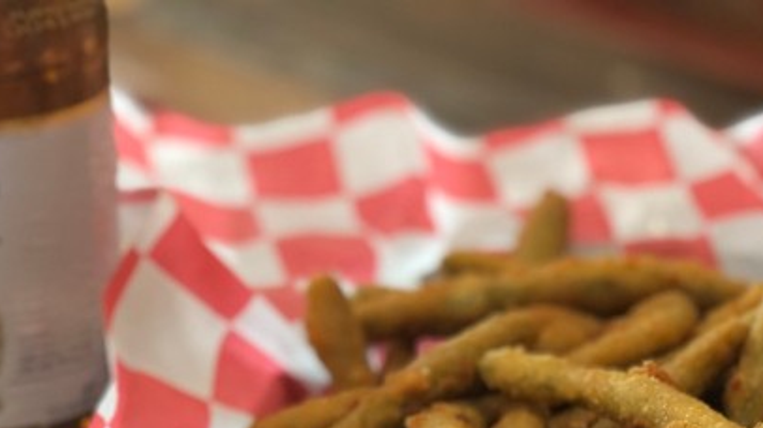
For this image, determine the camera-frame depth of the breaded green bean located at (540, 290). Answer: approx. 587mm
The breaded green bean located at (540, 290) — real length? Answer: approx. 94mm
